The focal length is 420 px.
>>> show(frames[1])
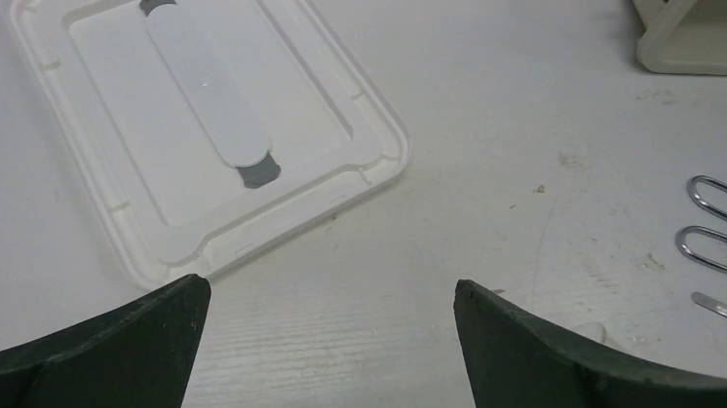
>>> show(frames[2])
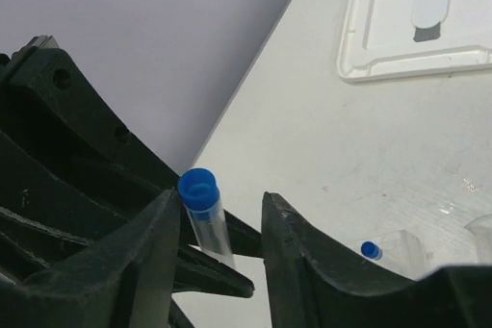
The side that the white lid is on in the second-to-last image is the left.
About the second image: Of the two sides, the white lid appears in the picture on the right.
